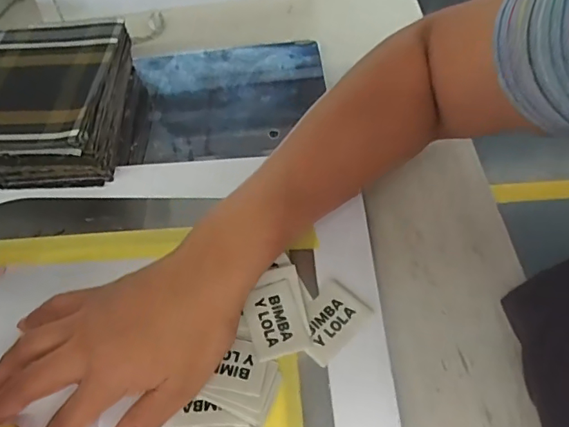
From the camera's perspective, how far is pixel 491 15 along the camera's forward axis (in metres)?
0.335

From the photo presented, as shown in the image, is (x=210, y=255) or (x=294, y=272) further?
(x=294, y=272)

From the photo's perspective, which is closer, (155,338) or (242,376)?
(155,338)

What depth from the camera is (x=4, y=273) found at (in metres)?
0.356

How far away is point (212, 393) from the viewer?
0.968 ft

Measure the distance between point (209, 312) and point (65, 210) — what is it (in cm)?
18.4

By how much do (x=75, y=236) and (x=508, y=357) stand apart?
31.1 centimetres

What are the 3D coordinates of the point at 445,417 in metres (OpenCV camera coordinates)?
(0.096, 0.123, 0.316)

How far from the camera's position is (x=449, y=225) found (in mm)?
389

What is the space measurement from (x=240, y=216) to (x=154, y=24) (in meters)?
0.334

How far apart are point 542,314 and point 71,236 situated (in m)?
0.311

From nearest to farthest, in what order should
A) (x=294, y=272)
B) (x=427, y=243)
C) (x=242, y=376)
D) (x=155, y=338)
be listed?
(x=155, y=338)
(x=242, y=376)
(x=294, y=272)
(x=427, y=243)

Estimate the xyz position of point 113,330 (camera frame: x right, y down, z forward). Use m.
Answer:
(-0.096, 0.066, 0.277)

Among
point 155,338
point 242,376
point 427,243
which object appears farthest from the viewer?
point 427,243

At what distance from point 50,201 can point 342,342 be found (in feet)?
0.842

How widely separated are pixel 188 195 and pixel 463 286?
0.213 meters

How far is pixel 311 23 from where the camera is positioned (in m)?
0.551

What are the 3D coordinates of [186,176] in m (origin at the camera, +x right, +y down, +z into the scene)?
(-0.080, -0.030, 0.404)

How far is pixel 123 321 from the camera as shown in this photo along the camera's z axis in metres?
0.278

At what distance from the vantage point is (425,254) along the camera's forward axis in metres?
0.377

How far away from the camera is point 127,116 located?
0.447m

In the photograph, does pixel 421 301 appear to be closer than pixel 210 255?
No

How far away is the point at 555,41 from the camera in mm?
269
